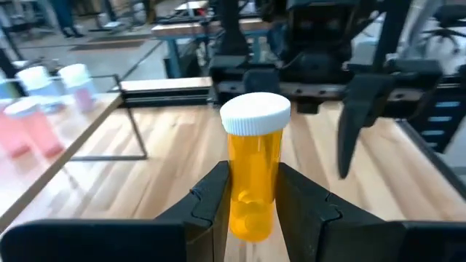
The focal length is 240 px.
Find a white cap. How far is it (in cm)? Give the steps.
Pixel: (255, 114)
Edges: (221, 115), (290, 112)
Size in the image = √((290 - 221)² + (115 - 112)²) = 69 px
Physical size ≈ 2.6 cm
Depth = focal length · physical size / size in the image = 240 · 2.6 / 69 = 9.0 cm
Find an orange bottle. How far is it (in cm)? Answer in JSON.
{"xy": [254, 175], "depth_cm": 9.4}
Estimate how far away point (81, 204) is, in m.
0.390
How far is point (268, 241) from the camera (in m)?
0.312
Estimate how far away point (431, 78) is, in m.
0.175
